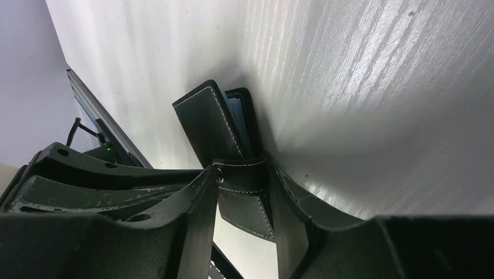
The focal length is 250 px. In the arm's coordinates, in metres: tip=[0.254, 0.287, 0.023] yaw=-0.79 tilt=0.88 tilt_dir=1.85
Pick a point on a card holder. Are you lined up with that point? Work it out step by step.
Card holder: pixel (215, 113)
Going straight down, the gripper lands at: (243, 168)
Offset right in the image ≈ -0.023 m
Offset up in the image ≈ 0.029 m
Image right, in the arm's axes = (cos(yaw), sin(yaw)) = (cos(-0.79), sin(-0.79)) = (0.704, -0.710)
Image up, in the arm's axes = (-sin(yaw), cos(yaw)) = (0.710, 0.704)
Move = offset right * image right + offset up * image up = -0.023 * (0.704, -0.710) + 0.029 * (0.710, 0.704) = (0.004, 0.037) m
Target = tip + move = (0.254, 0.287) + (0.004, 0.037) = (0.258, 0.324) m
Length of the move = sqrt(0.004^2 + 0.037^2) = 0.037 m
Lined up (within 0.02 m)? 0.037 >= 0.02, so no
